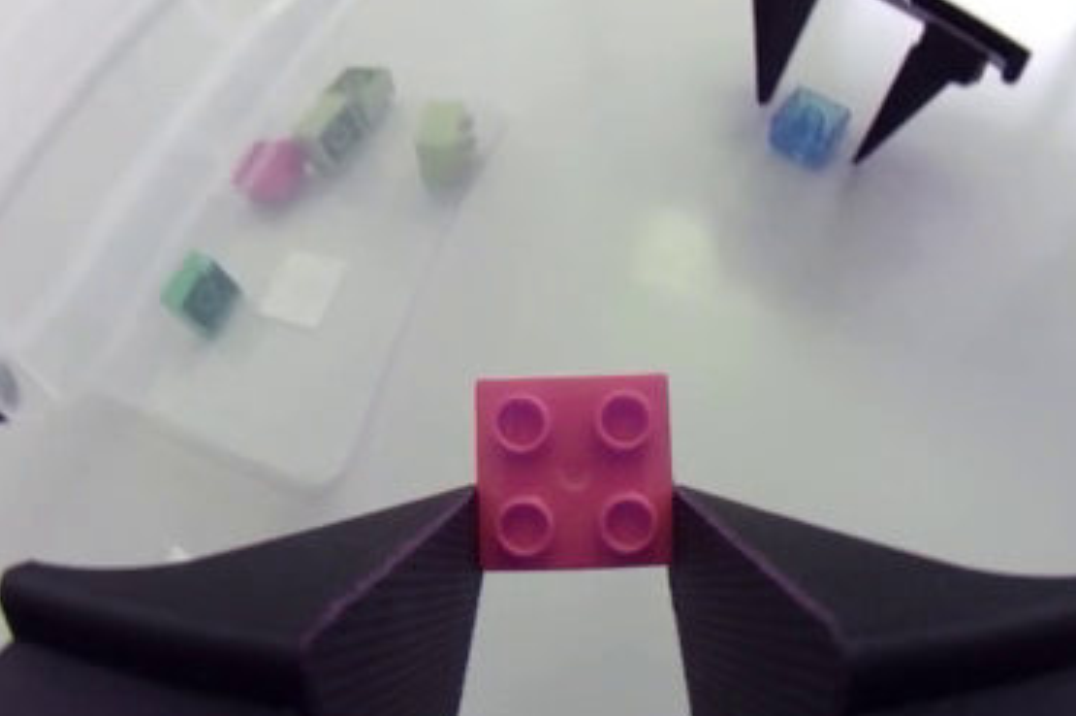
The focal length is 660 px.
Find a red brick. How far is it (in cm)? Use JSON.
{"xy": [577, 470], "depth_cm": 10.9}
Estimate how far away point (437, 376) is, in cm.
28.3
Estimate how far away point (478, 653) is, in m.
0.225
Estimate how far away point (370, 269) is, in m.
0.315
